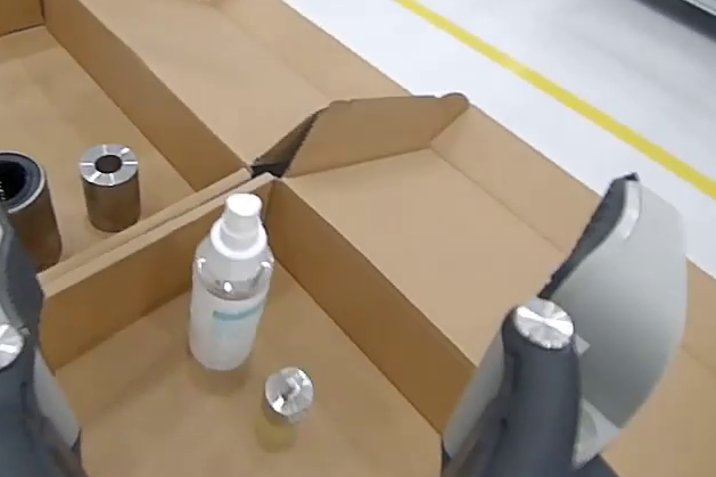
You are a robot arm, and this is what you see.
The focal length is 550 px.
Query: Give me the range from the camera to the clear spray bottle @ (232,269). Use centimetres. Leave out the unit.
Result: 26.0
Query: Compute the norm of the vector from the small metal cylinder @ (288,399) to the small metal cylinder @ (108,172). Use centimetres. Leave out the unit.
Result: 19.7
